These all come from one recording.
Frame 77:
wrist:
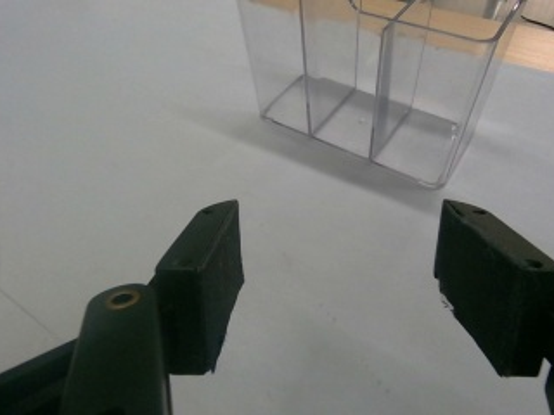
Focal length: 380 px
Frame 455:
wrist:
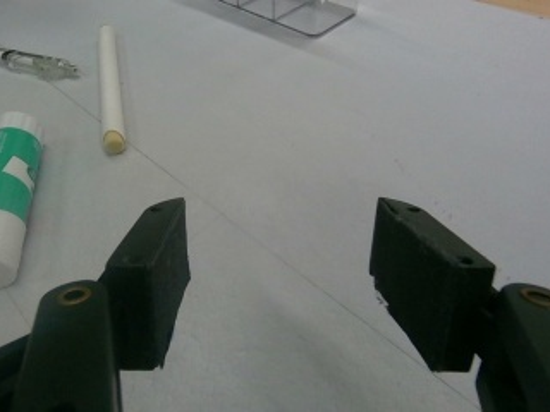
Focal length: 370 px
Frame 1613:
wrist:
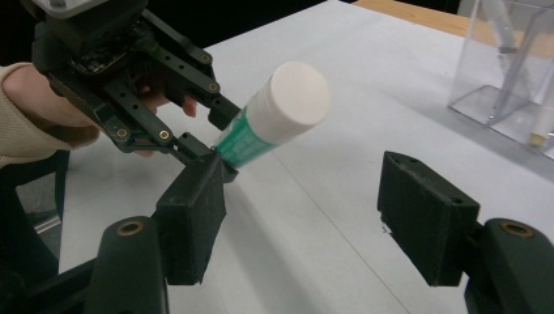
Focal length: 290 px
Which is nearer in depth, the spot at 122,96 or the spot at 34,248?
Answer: The spot at 122,96
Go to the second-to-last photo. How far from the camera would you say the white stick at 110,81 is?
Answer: 235 mm
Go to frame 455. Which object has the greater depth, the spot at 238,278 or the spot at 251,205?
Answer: The spot at 251,205
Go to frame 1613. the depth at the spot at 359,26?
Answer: 437 mm
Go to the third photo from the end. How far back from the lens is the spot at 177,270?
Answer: 70 mm
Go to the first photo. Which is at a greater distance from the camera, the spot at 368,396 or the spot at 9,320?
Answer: The spot at 9,320
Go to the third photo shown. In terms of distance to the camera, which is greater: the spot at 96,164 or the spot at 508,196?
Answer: The spot at 96,164
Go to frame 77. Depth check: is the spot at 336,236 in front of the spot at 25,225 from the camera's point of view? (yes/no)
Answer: Yes
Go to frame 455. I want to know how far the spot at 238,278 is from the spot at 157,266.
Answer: 91 mm
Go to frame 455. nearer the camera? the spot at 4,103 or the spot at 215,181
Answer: The spot at 215,181
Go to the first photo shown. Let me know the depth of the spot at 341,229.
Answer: 193 mm
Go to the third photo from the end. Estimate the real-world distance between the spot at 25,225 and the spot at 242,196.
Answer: 123 mm
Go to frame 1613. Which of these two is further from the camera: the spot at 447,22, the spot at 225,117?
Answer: The spot at 447,22
